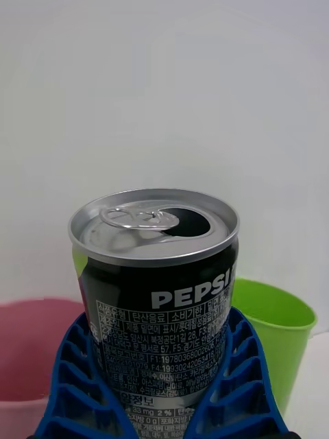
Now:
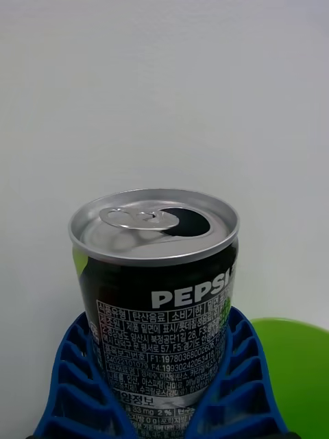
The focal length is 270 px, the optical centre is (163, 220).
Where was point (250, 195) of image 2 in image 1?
[245, 200]
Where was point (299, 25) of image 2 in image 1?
[279, 115]
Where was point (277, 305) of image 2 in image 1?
[258, 278]
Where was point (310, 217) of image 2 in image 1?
[284, 224]
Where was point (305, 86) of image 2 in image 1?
[282, 145]
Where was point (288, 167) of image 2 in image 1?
[269, 188]
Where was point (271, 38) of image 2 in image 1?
[263, 120]
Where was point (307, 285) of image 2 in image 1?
[280, 271]
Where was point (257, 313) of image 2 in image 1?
[244, 278]
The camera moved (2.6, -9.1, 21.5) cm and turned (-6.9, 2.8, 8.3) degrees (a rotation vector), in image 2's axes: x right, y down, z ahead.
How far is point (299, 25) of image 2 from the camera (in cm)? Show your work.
In image 1: (279, 115)
Lens distortion: small
With the camera's turn undone = (279, 115) rotated by (6.9, -2.8, -8.3) degrees = (251, 62)
Parallax in x = 251 - 299 = -48 px
Pixels from centre = 251 - 163 = 88 px
Depth = (focal length * move right - pixels from centre * move ahead) / parallax = (270 * 2.6 - 88 * 21.5) / (-48) = (702 - 1892) / (-48) = -1190 / (-48) = 24.8 cm
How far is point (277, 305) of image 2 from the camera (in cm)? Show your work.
In image 1: (258, 278)
Lens distortion: small
With the camera's turn undone = (258, 278) rotated by (6.9, -2.8, -8.3) degrees = (247, 231)
Parallax in y = 231 - 305 = -74 px
Pixels from centre = 231 - 220 = 11 px
Depth = (focal length * move down - pixels from centre * move ahead) / parallax = (270 * (-9.1) - 11 * 21.5) / (-74) = (-2457 - 236.5) / (-74) = -2693.5 / (-74) = 36.4 cm
